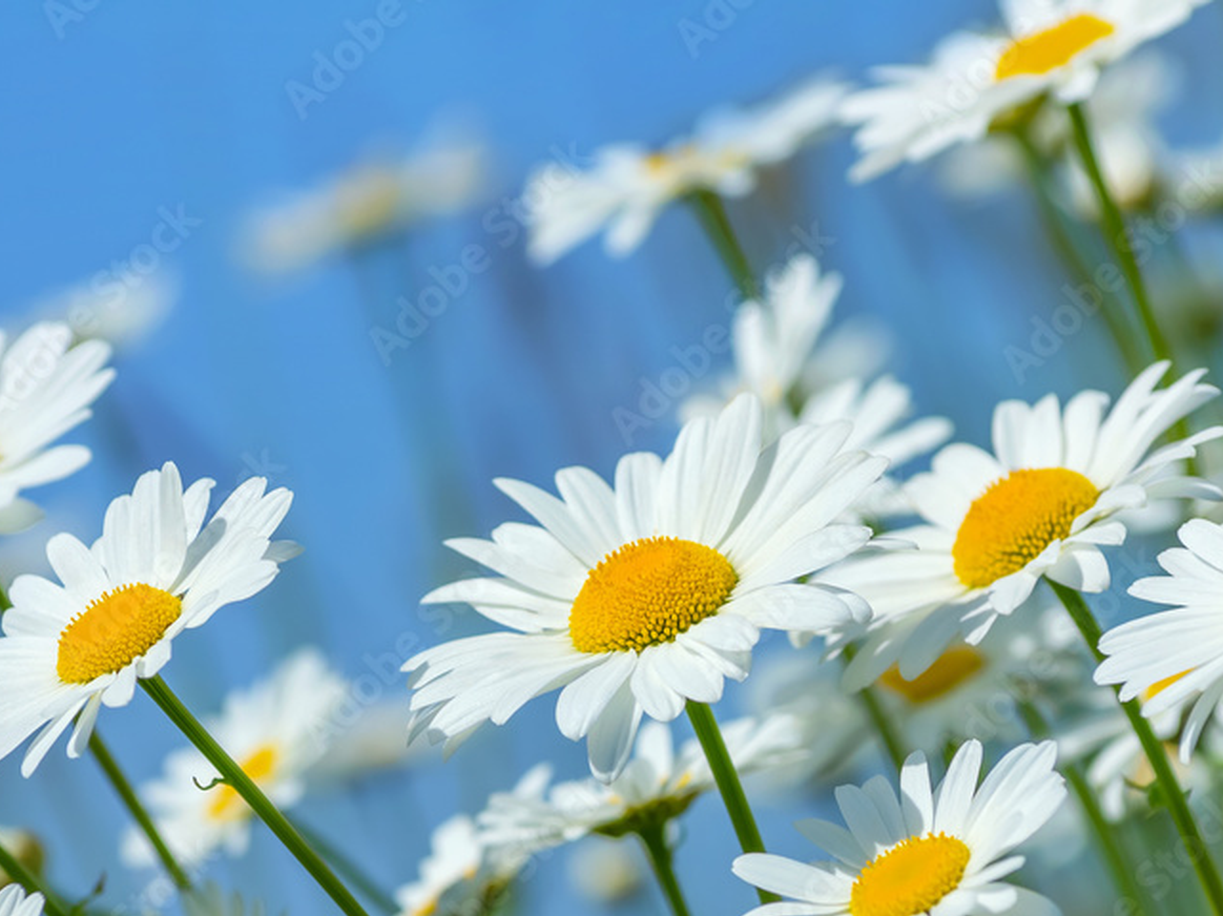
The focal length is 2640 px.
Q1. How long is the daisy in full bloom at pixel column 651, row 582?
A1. approx. 5.1 cm

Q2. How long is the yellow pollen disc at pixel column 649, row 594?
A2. approx. 1.6 cm

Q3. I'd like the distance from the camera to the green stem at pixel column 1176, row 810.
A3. approx. 25.3 cm

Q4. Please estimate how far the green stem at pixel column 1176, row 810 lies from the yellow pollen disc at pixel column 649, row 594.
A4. approx. 5.5 cm

